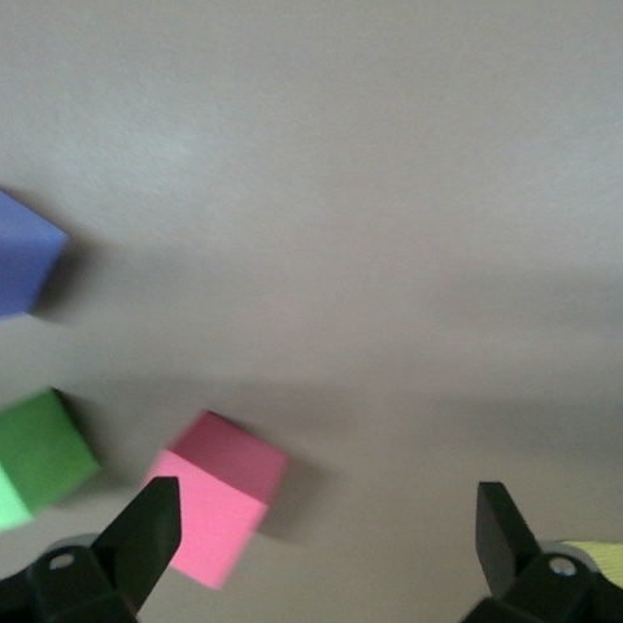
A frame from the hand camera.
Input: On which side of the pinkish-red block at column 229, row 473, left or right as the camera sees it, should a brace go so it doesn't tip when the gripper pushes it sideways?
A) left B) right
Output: A)
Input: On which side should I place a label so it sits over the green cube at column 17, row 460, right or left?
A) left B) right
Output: A)
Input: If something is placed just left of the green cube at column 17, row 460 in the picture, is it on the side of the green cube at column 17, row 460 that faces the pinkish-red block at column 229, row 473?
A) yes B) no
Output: B)
